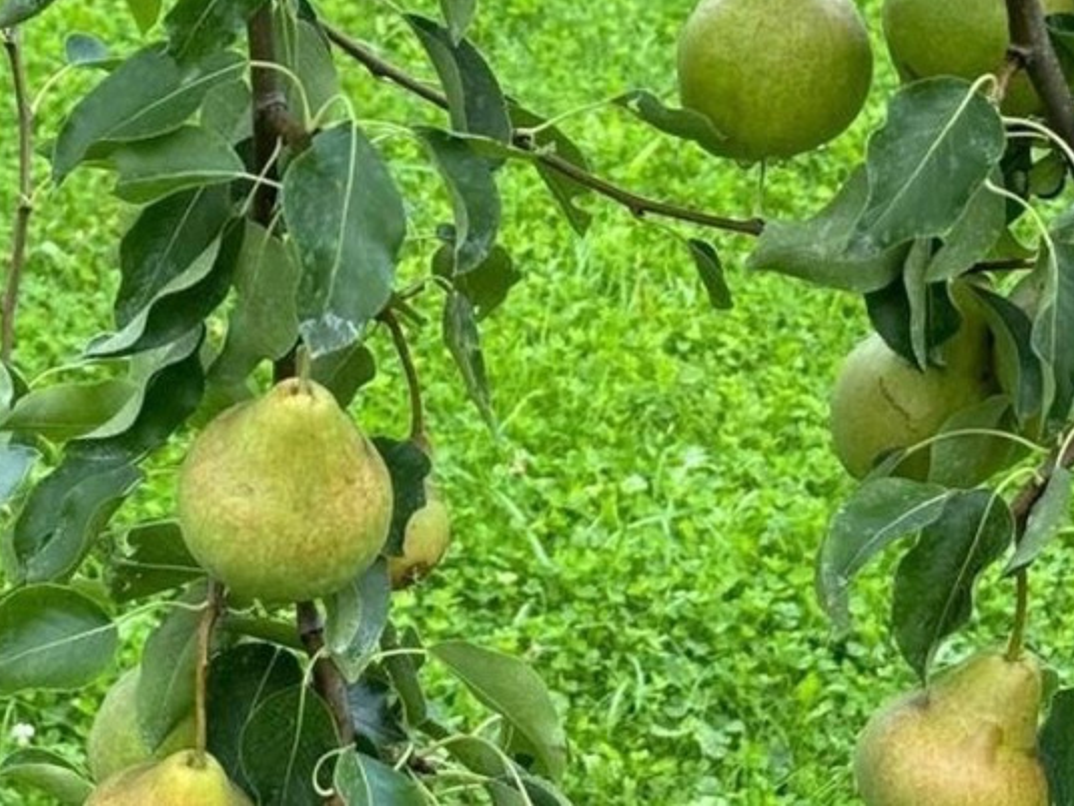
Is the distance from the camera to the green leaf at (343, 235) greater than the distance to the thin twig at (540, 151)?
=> no
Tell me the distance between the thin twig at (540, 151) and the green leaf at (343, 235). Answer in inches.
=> It comes to 10.3 in.
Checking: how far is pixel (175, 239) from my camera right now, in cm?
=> It's 142.9 cm away.
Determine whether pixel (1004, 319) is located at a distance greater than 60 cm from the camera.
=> yes
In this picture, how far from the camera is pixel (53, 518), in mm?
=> About 1467 mm from the camera.
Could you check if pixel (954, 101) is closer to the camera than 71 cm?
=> no
